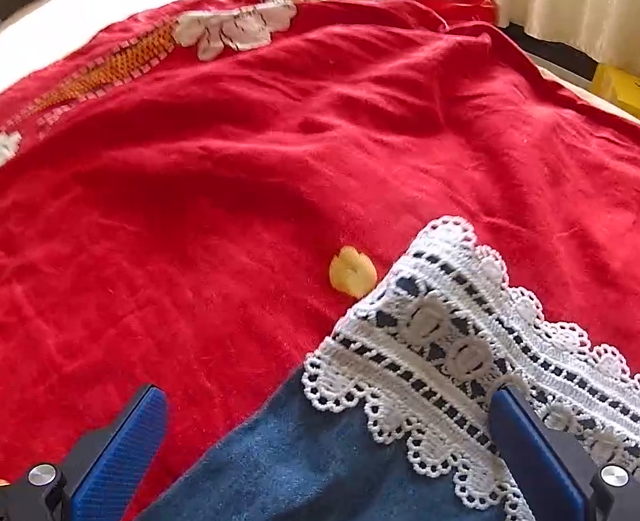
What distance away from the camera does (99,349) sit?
0.150 metres

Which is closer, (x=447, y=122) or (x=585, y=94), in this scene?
(x=447, y=122)

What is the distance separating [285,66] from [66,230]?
15.8 cm

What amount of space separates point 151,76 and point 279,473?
29.0 centimetres

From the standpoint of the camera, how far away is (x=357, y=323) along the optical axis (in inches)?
4.28

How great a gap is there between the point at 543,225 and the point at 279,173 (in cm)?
11.7

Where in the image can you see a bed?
[16,50]

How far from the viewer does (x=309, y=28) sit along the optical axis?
0.279 metres

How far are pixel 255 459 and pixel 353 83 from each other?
0.662ft

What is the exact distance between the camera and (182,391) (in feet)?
0.427

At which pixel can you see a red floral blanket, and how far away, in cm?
(267, 161), 17.6 cm

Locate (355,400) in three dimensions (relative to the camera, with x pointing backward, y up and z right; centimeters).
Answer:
(-10.3, -3.7, 0.9)

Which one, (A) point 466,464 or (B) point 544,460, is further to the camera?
(A) point 466,464

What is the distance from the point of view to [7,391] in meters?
0.140

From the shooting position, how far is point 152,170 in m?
0.194

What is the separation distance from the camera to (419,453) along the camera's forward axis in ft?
0.330

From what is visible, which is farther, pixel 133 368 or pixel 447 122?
pixel 447 122

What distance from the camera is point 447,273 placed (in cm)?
11.1

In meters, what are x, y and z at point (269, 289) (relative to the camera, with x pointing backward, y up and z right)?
(-0.148, -0.011, -0.019)
